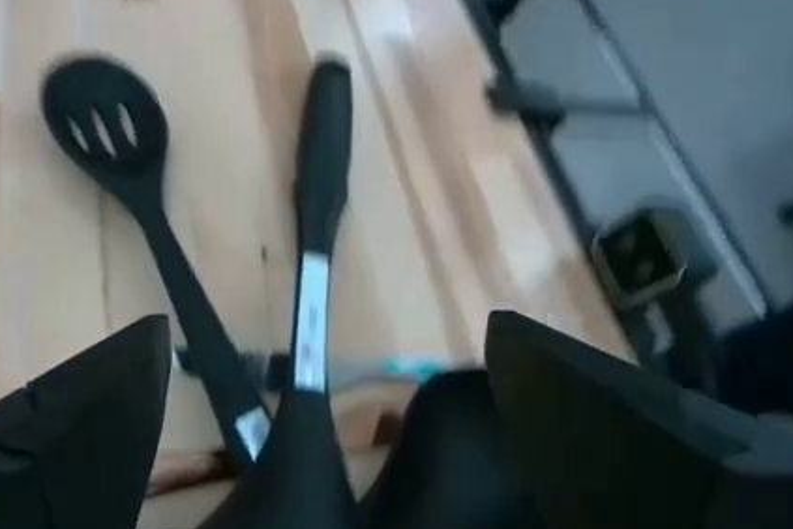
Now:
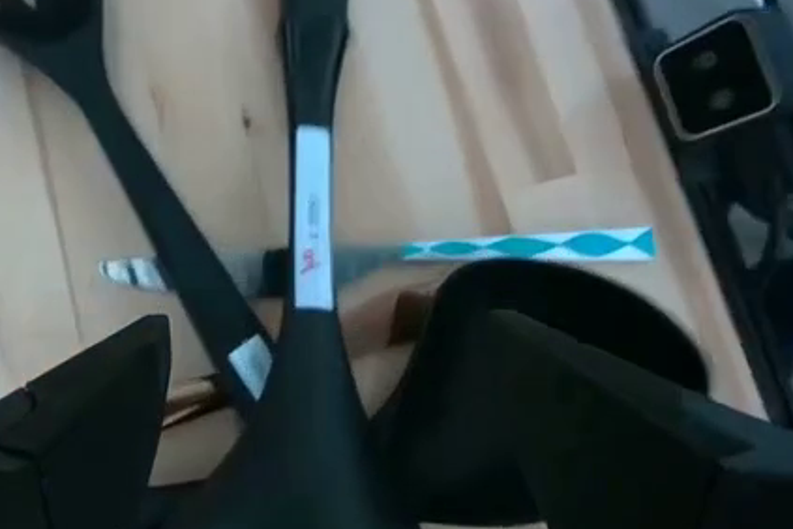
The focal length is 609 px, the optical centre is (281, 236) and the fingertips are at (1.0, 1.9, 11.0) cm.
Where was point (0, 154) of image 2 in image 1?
[72, 254]
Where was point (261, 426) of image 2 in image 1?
[254, 479]
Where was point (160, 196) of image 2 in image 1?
[194, 294]
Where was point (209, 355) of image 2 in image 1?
[219, 425]
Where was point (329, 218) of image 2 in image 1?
[324, 328]
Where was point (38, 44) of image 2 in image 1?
[115, 178]
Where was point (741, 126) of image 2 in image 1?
[662, 291]
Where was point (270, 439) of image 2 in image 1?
[262, 491]
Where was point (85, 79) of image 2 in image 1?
[147, 205]
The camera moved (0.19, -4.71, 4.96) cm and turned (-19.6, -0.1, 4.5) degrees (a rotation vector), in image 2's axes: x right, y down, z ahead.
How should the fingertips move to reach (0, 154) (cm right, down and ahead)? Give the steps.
Match in image 1: (72, 254)
Lens distortion: small
With the camera's turn undone = (72, 254) rotated by (19.6, 0.1, -4.5) degrees = (57, 57)
Parallax in y = 57 − 154 = -97 px
Pixels from centre = 57 − 236 = -179 px
Depth = (focal length × move down − pixels from centre × move ahead) ÷ parallax = (609 × (-4.71) − (-179) × 4.96) ÷ (-97) = (-2868.39 − (-887.84)) ÷ (-97) = -1980.55 ÷ (-97) = 20.4 cm
Right of the camera = (x − centre x) × depth ÷ focal length = (0 − 281) × 20.4 ÷ 609 = -9.4 cm
Down from the camera = (y − centre y) × depth ÷ focal length = (154 − 236) × 20.4 ÷ 609 = -2.7 cm
From the fingertips = (right, down, depth) − fingertips = (-9.4, -2.7, 20.4) − (1.0, 1.9, 11.0) = (-10.4, -4.6, 9.4) cm
Between the fingers? no
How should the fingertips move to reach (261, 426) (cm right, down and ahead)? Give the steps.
Match in image 1: (254, 479)
Lens distortion: small
With the camera's turn undone = (254, 479) rotated by (19.6, 0.1, -4.5) degrees = (267, 260)
Parallax in y = 260 − 426 = -166 px
Pixels from centre = 260 − 236 = 24 px
Depth = (focal length × move down − pixels from centre × move ahead) ÷ parallax = (609 × (-4.71) − 24 × 4.96) ÷ (-166) = (-2868.39 − 119.04) ÷ (-166) = -2987.43 ÷ (-166) = 18.0 cm
Right of the camera = (x − centre x) × depth ÷ focal length = (261 − 281) × 18.0 ÷ 609 = -0.6 cm
Down from the camera = (y − centre y) × depth ÷ focal length = (426 − 236) × 18.0 ÷ 609 = 5.6 cm
From the fingertips = (right, down, depth) − fingertips = (-0.6, 5.6, 18.0) − (1.0, 1.9, 11.0) = (-1.6, 3.7, 7.0) cm
Between the fingers? no
